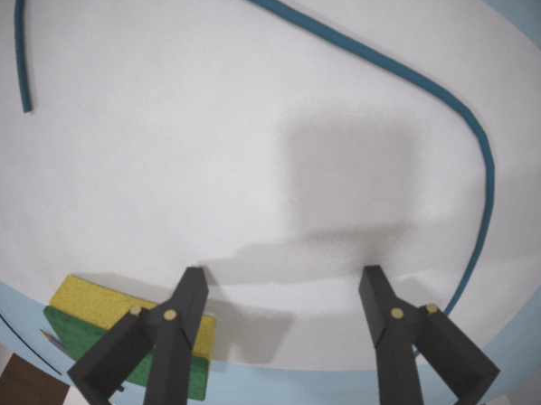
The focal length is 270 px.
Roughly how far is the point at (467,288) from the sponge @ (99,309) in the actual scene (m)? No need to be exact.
About 0.22m.
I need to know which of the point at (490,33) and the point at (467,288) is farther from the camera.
The point at (467,288), by depth.
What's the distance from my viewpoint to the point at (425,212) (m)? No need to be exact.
The depth is 0.10m.
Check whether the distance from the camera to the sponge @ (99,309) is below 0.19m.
yes
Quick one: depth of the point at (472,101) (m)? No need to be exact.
About 0.08m.
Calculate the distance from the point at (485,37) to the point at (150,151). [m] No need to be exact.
Roughly 0.14m.
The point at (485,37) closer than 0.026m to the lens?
no
